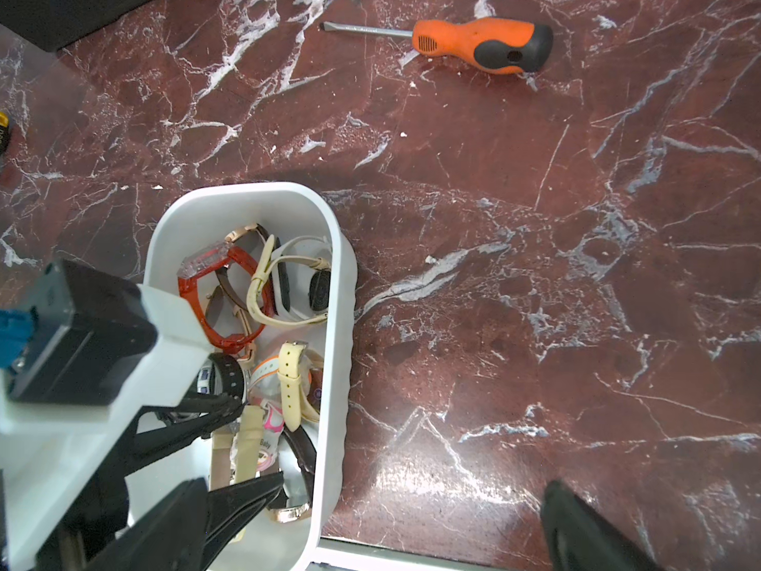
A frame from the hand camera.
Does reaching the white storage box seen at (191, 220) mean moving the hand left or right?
Left

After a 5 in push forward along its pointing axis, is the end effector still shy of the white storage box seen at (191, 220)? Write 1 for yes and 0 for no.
1

